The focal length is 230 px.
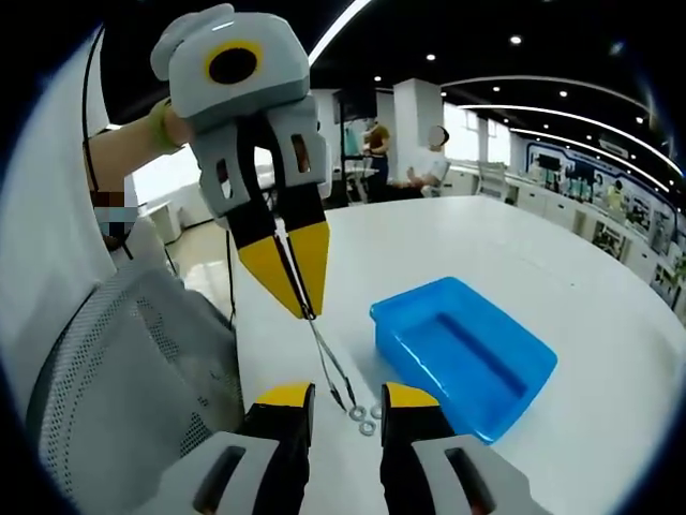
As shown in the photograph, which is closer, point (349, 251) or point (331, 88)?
point (349, 251)

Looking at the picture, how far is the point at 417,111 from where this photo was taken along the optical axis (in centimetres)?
298.5

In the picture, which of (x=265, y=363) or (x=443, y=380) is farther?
(x=265, y=363)

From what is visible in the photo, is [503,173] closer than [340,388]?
No

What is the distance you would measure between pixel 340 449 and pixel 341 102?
6.950 feet

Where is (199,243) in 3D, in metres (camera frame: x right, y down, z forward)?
(-2.129, -0.439, 2.783)

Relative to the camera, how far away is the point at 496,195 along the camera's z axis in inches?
86.54

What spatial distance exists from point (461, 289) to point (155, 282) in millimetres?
343

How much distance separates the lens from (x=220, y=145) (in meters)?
0.10

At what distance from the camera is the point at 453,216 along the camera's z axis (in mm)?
655

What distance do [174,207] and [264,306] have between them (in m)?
4.42

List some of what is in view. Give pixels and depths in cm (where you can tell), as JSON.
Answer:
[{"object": "tweezers", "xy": [334, 362]}, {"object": "washers", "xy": [367, 428], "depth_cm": 15.9}]

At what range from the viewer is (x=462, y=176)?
2.56m

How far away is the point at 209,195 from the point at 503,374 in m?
0.29

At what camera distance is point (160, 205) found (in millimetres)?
2948

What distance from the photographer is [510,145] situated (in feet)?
14.46

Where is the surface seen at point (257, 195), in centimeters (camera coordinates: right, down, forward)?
(-4.8, -4.2, 11.1)

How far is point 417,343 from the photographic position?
0.771 ft
